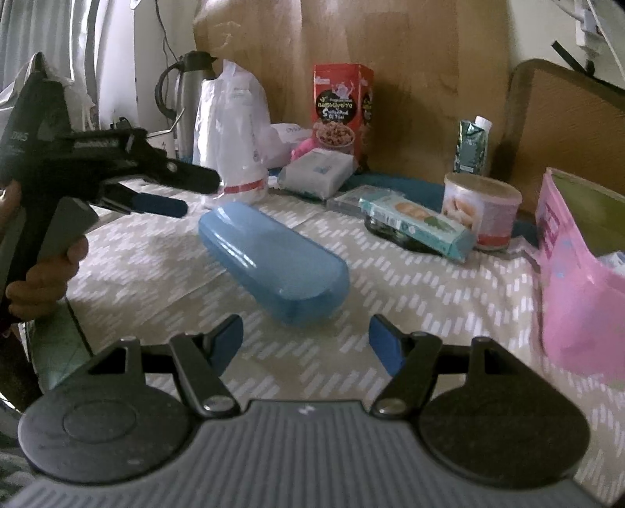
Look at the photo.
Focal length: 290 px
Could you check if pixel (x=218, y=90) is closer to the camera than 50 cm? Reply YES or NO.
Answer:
YES
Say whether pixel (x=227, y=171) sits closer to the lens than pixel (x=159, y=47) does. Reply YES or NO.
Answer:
YES
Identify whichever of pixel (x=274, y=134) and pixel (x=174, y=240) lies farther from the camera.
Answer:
pixel (x=274, y=134)
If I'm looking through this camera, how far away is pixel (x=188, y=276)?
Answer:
approx. 21.6 cm
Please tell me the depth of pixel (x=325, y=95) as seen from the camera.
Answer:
approx. 42.9 cm
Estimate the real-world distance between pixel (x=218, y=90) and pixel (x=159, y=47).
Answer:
approx. 67.2 cm
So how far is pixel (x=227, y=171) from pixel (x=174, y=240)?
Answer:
approx. 9.9 cm
